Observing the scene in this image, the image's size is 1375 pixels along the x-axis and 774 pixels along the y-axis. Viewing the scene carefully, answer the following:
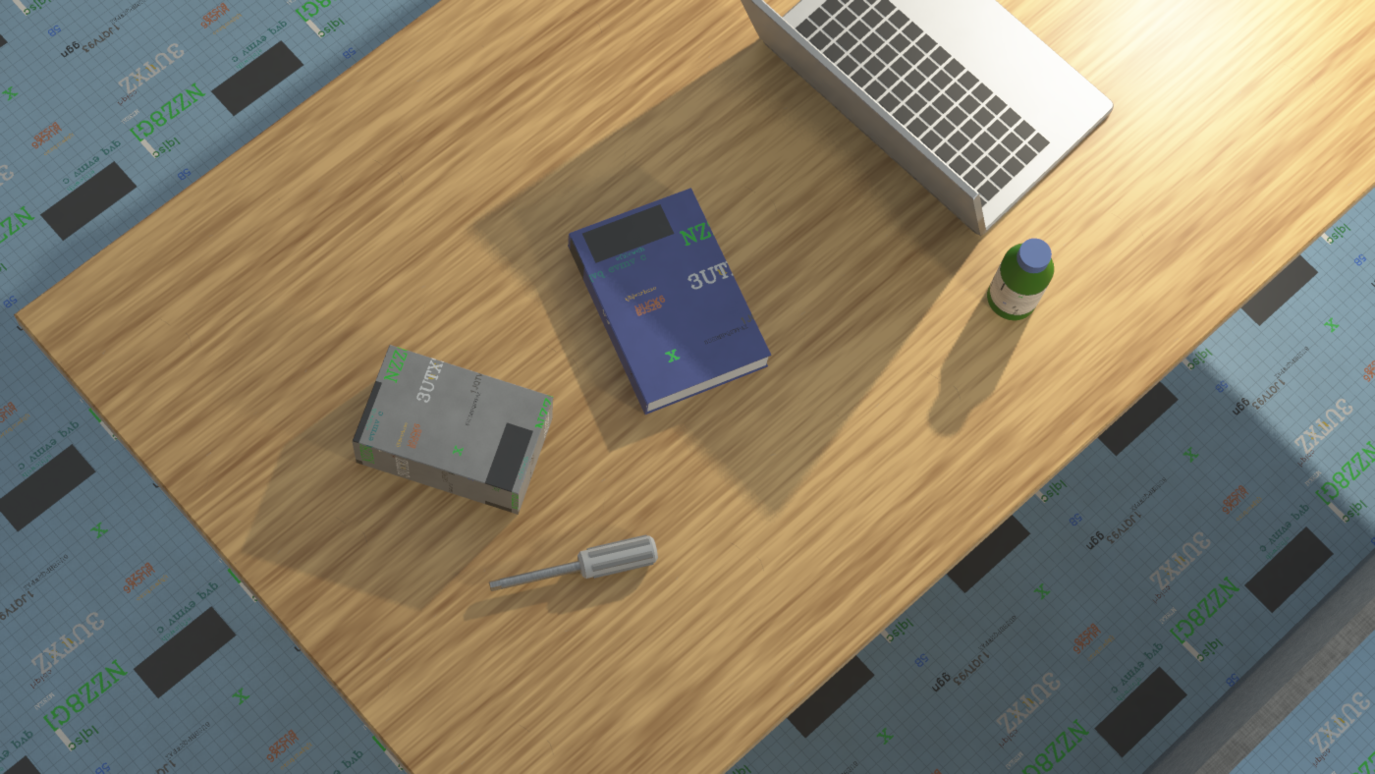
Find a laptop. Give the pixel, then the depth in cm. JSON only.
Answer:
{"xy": [942, 91], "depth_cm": 228.6}

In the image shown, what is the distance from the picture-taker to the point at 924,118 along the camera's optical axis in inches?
89.51

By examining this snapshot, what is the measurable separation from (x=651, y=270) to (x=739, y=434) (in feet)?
0.58

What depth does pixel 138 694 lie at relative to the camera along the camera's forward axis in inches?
103.99

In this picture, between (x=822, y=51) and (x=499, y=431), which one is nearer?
(x=499, y=431)

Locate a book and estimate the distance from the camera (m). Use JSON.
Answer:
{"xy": [668, 301], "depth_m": 2.167}

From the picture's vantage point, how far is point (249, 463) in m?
2.11

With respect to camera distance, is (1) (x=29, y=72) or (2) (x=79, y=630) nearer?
(2) (x=79, y=630)

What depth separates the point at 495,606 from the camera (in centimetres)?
208.3

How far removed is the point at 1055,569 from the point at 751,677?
79.7 centimetres

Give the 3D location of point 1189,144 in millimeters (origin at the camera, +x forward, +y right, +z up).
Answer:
(2299, 504, 243)

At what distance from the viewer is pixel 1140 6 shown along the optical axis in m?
2.35

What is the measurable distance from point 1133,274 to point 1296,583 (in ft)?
2.35

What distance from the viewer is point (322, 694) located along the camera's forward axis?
2.66 metres

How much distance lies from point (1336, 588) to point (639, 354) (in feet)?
3.37

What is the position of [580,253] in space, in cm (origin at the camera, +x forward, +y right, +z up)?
(217.7, -10.1, 12.6)

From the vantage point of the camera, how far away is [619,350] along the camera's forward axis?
2.16 meters

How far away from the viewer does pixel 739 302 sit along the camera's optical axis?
2.17 m

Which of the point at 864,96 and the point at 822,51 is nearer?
the point at 864,96
